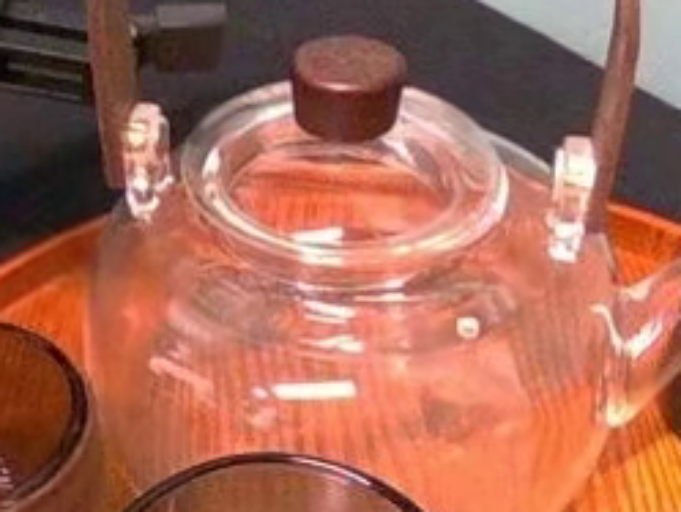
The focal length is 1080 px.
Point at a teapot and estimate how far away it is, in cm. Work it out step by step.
Pixel: (354, 280)
Opposite edges: (88, 326), (638, 25)
Size in pixels = sqrt((638 - 88)**2 + (326 - 25)**2) = 627 px
Physical size ~ 15.0 cm
Depth = focal length * physical size / size in pixels = 1080 * 15.0 / 627 = 25.8 cm
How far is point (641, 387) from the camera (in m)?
0.278
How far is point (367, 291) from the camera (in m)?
0.243
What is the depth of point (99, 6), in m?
0.245
